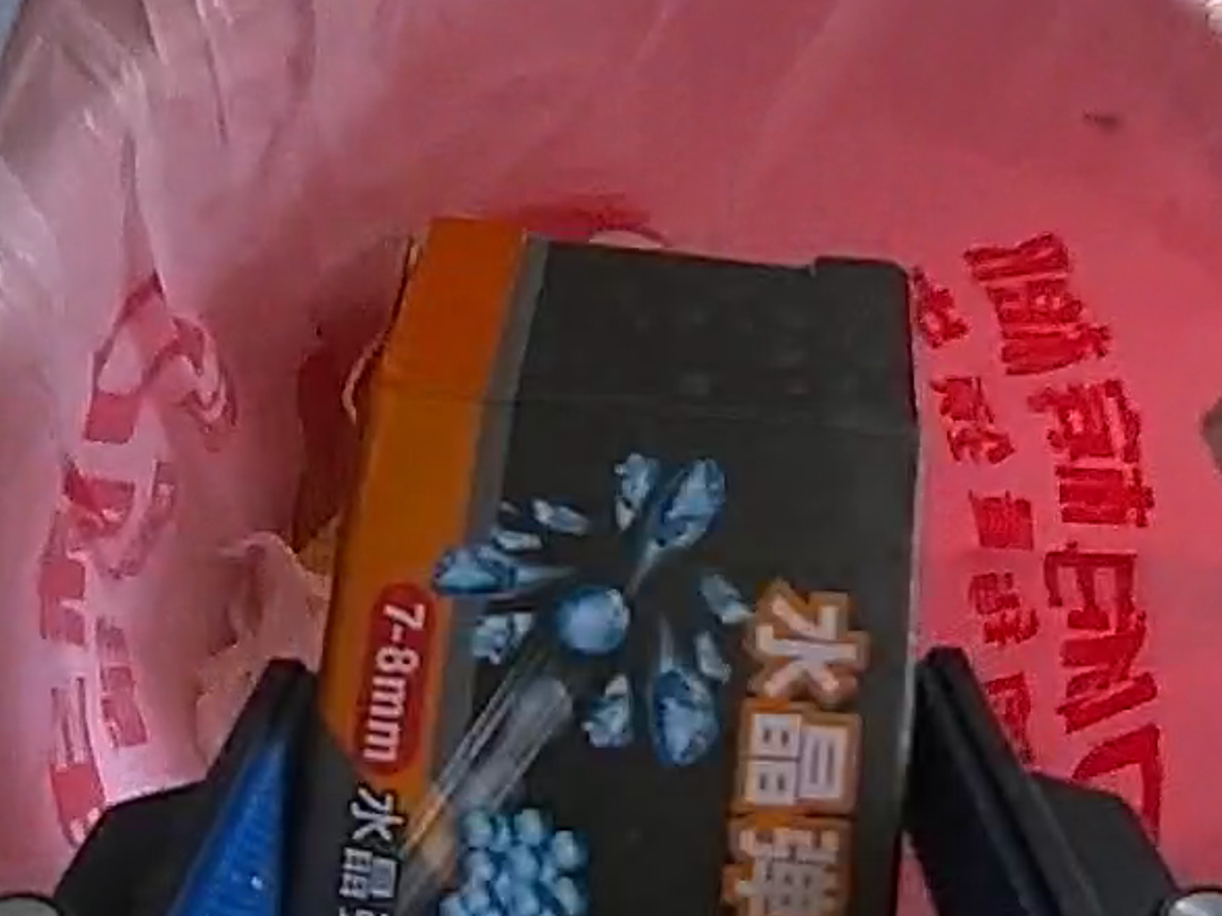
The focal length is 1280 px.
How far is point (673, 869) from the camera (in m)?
0.098
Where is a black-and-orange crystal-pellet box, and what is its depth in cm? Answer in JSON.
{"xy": [623, 760], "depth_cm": 10.1}
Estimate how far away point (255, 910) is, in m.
0.093
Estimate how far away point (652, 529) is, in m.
0.108
